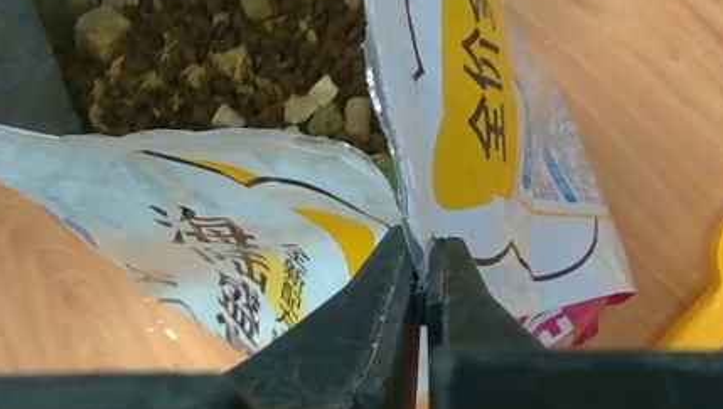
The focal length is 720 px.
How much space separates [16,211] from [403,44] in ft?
1.367

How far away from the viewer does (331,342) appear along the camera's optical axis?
90 millimetres

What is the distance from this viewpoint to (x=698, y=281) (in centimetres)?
38.7

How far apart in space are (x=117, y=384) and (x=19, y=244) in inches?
18.99

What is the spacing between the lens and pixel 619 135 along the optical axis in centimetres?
41.9

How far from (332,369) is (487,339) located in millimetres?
20

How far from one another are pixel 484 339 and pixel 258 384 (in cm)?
2.8

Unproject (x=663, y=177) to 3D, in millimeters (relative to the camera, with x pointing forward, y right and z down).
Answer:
(407, 178, -15)

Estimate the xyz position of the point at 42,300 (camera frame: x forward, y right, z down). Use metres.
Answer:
(0.462, -0.187, 0.056)

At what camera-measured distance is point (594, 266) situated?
0.649 ft

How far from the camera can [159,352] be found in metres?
0.439

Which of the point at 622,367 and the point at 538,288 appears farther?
the point at 538,288

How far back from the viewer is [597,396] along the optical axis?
0.032 m

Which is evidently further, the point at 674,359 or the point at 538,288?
the point at 538,288

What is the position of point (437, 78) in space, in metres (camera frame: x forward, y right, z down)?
(0.138, 0.015, -0.024)

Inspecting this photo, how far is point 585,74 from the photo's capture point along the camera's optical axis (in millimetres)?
433

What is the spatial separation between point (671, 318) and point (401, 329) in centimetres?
33.4

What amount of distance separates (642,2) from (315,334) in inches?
16.51

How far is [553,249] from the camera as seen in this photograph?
7.10 inches

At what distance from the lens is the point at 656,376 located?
3.3cm
